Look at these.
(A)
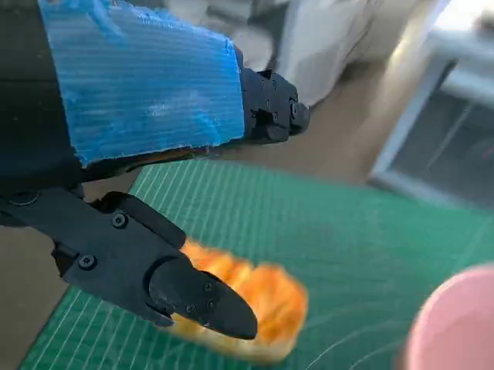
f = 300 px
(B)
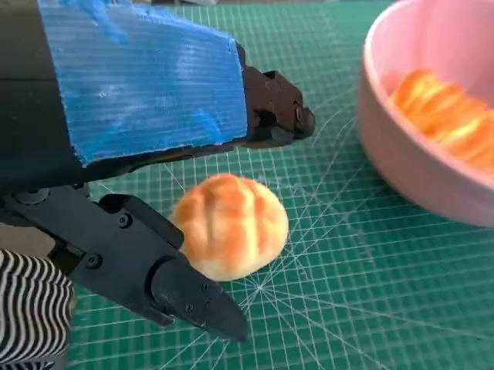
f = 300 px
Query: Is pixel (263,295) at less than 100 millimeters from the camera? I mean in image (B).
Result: no
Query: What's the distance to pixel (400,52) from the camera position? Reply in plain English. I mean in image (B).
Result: 248 millimeters or so.
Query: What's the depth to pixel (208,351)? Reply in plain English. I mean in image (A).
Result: 213 millimeters, roughly.
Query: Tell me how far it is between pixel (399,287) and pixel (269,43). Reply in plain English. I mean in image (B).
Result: About 279 millimeters.
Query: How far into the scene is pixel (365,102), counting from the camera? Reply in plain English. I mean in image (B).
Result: The camera is 192 millimeters from pixel (365,102).
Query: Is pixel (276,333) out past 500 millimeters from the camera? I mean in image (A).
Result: no
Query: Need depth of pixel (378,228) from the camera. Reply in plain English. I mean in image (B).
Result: Close to 236 millimeters.
